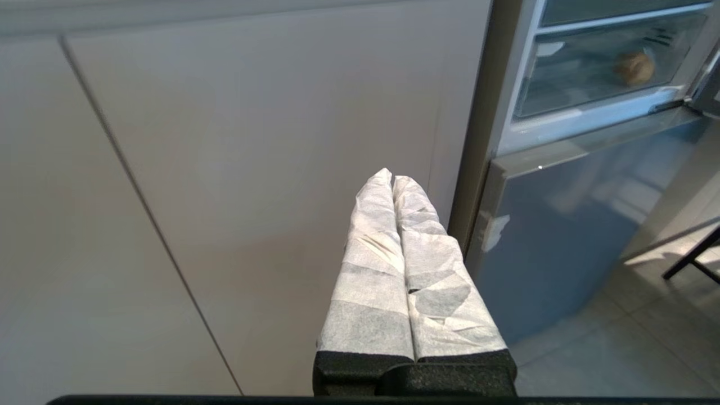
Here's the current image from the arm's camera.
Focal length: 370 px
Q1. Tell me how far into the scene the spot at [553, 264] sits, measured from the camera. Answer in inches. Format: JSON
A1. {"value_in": 37.1}

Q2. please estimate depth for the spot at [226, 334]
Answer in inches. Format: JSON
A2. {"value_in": 28.9}

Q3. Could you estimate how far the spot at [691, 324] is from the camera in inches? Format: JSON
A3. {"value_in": 50.2}

